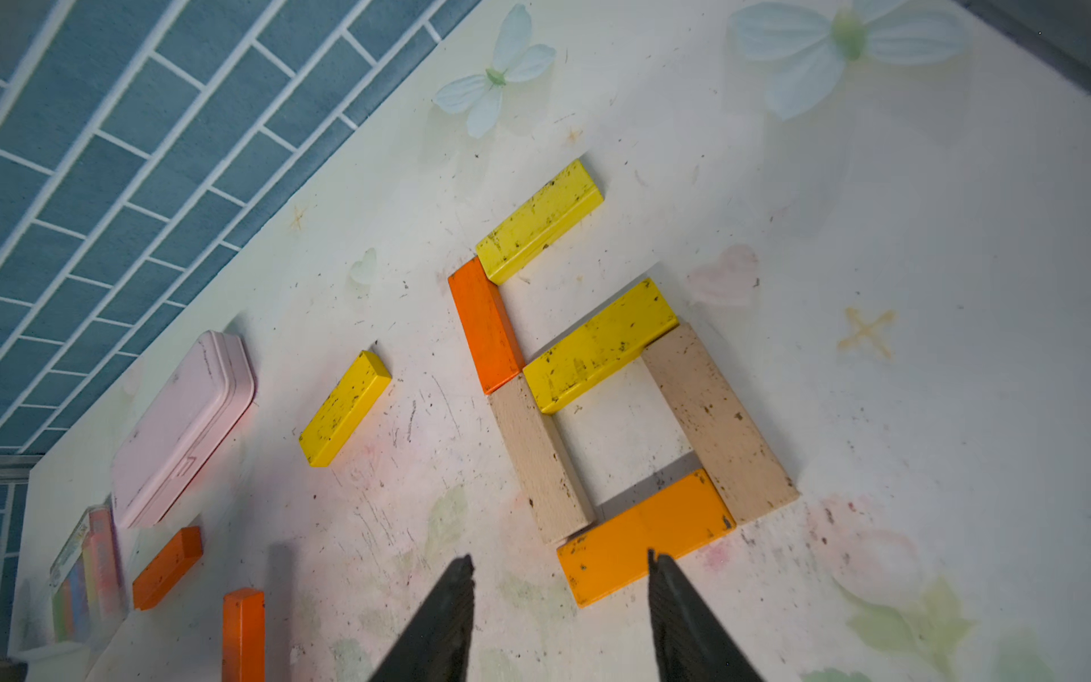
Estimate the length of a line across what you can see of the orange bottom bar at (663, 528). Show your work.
Real span ~ 8.6 cm
Edge pixels: (568, 580), (720, 498)
Apparent span = sqrt((720 - 568)**2 + (580 - 498)**2) = 173 px
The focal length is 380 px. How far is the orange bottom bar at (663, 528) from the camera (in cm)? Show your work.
Distance = focal length * real span / apparent span = 380 * 8.6 / 173 = 18.9 cm
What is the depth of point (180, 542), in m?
0.365
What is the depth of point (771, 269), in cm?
20.1
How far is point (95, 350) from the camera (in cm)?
51.1
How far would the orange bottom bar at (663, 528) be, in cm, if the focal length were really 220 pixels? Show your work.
Distance = focal length * real span / apparent span = 220 * 8.6 / 173 = 10.9 cm
